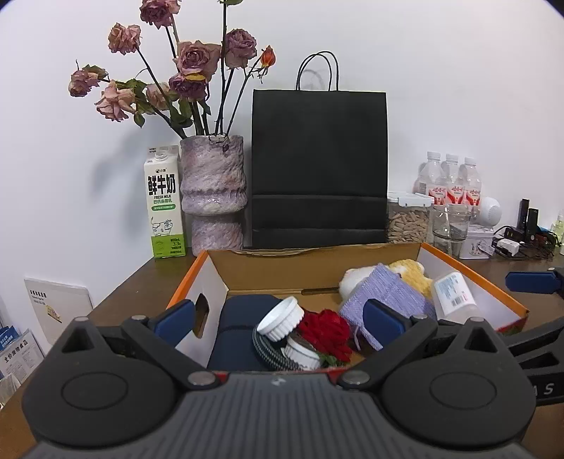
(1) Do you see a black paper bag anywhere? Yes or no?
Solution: yes
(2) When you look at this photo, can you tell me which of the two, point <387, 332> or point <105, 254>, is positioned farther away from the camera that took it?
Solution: point <105, 254>
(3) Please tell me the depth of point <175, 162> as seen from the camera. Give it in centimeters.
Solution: 48.3
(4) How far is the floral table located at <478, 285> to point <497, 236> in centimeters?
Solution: not in this picture
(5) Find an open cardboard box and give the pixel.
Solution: <472, 279>
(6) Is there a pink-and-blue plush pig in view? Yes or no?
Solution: no
